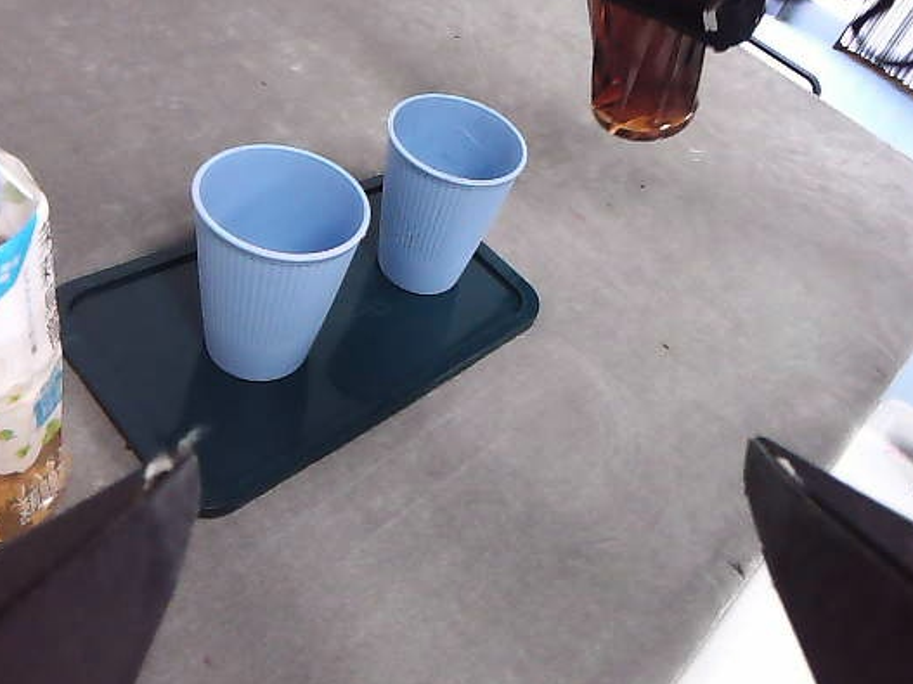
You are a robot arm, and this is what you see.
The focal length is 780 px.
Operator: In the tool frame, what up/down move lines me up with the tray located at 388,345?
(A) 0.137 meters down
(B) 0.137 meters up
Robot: (A)
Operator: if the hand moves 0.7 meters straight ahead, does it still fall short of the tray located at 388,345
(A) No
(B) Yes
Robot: (A)
